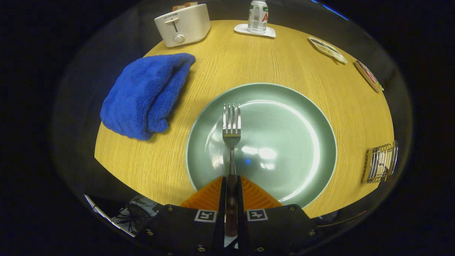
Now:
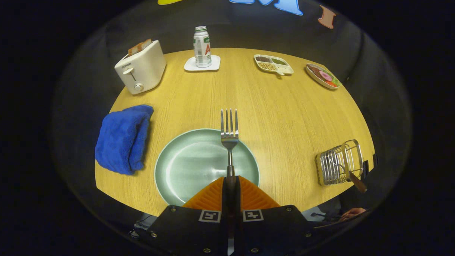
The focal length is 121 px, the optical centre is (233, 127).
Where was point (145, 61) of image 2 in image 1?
[194, 14]
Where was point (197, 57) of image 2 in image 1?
[252, 22]
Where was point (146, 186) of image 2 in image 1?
[165, 160]
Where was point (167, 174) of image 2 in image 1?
[205, 143]
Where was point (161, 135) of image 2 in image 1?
[204, 87]
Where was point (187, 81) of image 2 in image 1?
[241, 41]
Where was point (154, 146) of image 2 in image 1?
[191, 99]
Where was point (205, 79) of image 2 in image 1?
[262, 42]
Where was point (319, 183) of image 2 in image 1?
[362, 180]
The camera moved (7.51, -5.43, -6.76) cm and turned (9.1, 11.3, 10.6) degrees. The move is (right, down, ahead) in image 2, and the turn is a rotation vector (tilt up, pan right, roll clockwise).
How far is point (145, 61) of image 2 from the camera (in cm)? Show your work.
Same point in image 1: (194, 14)
Lens distortion: too large to triangulate
Depth by eye: about 21.1 cm
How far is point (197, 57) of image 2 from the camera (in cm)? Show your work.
Same point in image 1: (252, 22)
Lens distortion: too large to triangulate
Depth by eye: about 34.4 cm
